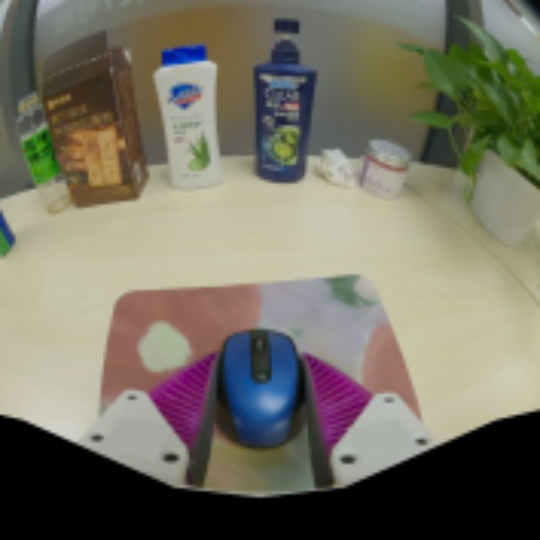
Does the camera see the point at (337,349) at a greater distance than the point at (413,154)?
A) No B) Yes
A
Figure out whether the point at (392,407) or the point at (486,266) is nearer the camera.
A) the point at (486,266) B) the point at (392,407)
B
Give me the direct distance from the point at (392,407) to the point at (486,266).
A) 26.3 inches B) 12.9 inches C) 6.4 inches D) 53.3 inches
B
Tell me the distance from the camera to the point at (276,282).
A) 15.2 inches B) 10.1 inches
B
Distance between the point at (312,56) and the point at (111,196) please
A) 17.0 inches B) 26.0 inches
A
